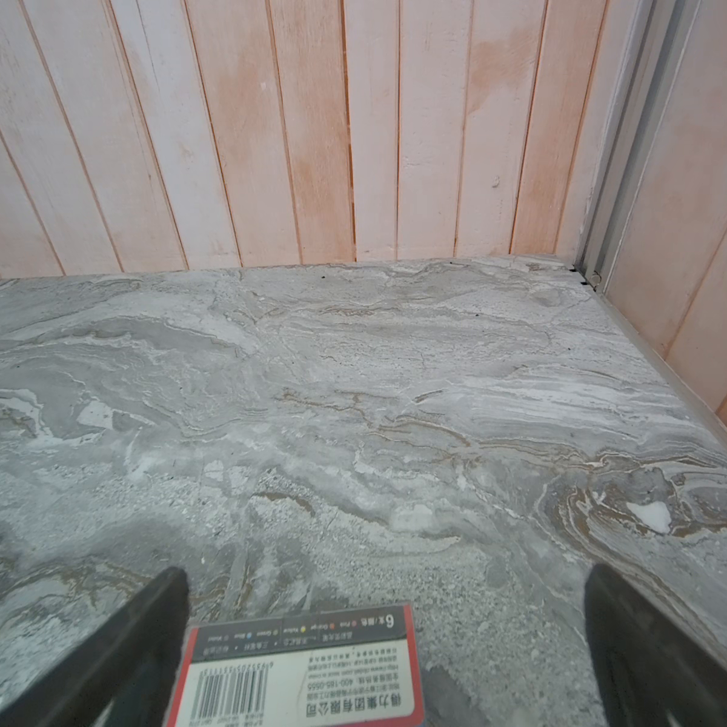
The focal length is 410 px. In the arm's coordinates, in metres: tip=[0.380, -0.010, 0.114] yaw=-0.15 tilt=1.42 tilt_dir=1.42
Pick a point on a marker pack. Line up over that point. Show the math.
Marker pack: pixel (302, 673)
Where the gripper would land: (388, 718)
Error right in the image ≈ -0.032 m
Error up in the image ≈ 0.013 m
Image right, in the arm's axes = (cos(yaw), sin(yaw)) = (cos(-0.15), sin(-0.15)) = (0.989, -0.149)
Image up, in the arm's axes = (-sin(yaw), cos(yaw)) = (0.149, 0.989)
Move = error right × image right + error up × image up = -0.032 × (0.989, -0.149) + 0.013 × (0.149, 0.989) = (-0.030, 0.018) m
New position = tip + move = (0.380, -0.010) + (-0.030, 0.018) = (0.350, 0.008) m
Length of the move = √((-0.030)² + 0.018²) = 0.035 m
Lined up to begin with (within 0.02 m)? 0.035 ≥ 0.02, so no
